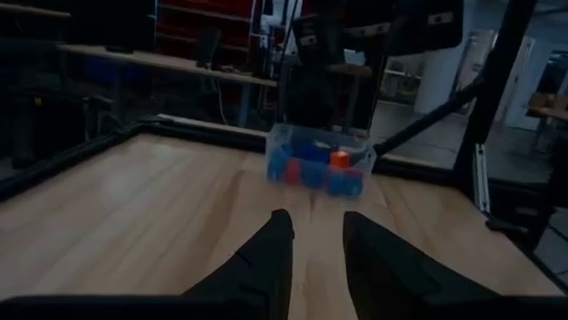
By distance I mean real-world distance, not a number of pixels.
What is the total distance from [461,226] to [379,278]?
0.571 m

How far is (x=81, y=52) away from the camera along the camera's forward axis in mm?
2775

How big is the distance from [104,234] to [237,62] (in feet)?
11.310

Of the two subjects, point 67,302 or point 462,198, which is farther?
point 462,198

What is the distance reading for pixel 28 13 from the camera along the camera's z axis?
317.0cm

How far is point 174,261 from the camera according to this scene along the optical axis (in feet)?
1.206

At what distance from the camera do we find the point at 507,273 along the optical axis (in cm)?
44.5

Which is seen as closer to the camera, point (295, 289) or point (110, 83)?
point (295, 289)

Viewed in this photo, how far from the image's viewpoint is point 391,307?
6.9 cm

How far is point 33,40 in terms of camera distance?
3.171 meters

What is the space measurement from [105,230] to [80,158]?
0.763 ft

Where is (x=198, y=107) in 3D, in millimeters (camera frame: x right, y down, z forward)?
(-887, -545, 3568)

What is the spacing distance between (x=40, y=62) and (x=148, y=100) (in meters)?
1.016

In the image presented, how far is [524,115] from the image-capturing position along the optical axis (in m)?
4.899

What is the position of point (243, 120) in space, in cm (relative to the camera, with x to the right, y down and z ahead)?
(-38.0, -37.5, 323.4)

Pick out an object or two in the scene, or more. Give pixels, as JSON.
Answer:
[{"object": "clear bin", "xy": [319, 168]}]

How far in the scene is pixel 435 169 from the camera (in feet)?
2.603

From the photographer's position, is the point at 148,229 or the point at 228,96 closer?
the point at 148,229
